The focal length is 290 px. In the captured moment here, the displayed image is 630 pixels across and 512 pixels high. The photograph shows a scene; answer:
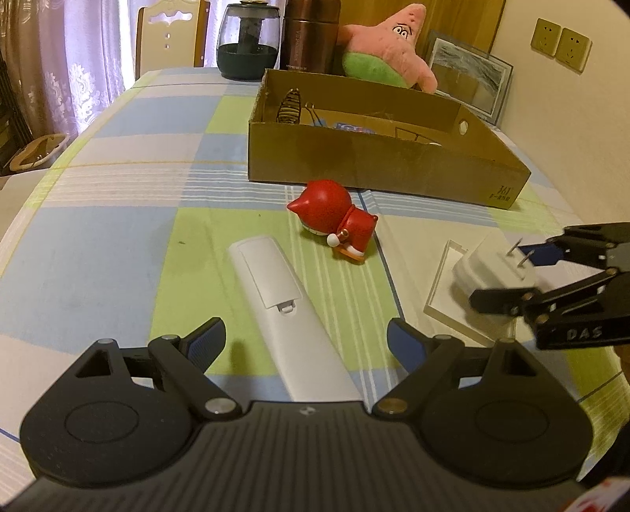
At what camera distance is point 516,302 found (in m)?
0.148

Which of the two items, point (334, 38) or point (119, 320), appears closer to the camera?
point (119, 320)

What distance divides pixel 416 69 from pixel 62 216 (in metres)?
0.629

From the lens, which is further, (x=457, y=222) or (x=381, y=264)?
(x=457, y=222)

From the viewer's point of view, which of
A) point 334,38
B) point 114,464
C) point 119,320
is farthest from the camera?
point 334,38

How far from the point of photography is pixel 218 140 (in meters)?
0.330

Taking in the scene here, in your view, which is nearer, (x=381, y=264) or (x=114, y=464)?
(x=114, y=464)

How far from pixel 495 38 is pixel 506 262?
0.747 meters

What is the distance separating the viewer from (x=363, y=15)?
19.19 inches

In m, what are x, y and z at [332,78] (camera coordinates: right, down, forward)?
(0.038, -0.259, 0.391)

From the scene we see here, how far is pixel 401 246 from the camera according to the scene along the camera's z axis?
0.824 feet

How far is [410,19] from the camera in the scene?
45.3 cm

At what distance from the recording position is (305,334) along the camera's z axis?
0.172m

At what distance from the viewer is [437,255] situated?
25.1 centimetres

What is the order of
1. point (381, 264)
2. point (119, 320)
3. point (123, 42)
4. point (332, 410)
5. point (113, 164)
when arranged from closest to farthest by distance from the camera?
point (332, 410) < point (119, 320) < point (381, 264) < point (113, 164) < point (123, 42)

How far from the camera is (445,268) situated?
23.9 centimetres

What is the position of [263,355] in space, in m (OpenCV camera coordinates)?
(-0.027, 0.064, 0.170)

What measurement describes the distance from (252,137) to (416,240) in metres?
0.175

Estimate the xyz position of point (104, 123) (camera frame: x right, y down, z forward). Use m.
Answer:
(-0.308, -0.192, 0.338)

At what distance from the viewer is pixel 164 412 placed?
5.3 centimetres

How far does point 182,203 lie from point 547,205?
52.9 centimetres

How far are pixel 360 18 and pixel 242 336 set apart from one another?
0.665 m

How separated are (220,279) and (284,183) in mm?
129
